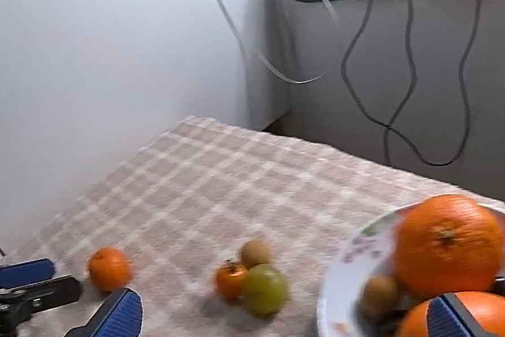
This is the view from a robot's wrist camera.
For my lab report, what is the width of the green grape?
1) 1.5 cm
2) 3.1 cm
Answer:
2)
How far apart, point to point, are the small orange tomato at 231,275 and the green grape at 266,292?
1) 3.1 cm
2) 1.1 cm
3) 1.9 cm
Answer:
1)
